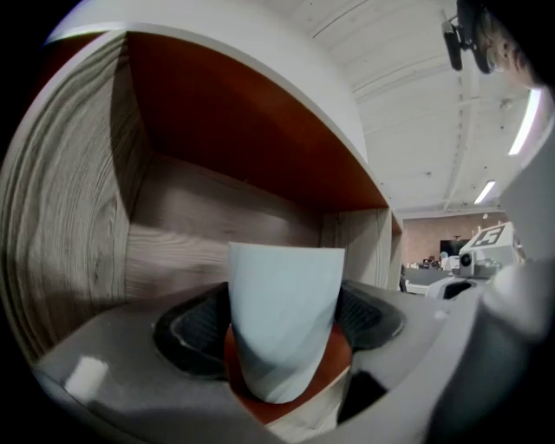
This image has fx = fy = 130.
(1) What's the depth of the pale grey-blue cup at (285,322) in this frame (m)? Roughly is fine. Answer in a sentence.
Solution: I'd estimate 0.05 metres.
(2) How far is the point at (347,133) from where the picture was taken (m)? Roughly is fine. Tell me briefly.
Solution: Looks like 0.42 metres.
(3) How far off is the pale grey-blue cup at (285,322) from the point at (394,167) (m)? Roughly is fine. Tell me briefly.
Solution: 3.24 metres
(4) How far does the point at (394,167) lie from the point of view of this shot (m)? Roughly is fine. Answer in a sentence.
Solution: Its depth is about 2.02 metres.
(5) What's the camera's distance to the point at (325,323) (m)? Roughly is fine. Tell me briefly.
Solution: About 0.06 metres.
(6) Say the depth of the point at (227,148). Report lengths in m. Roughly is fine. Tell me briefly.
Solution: About 0.10 metres from the camera.
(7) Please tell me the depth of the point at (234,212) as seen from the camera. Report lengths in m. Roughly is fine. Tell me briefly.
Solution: Close to 0.16 metres.
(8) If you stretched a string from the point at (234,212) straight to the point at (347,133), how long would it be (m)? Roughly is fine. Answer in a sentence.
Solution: I get 0.53 metres.
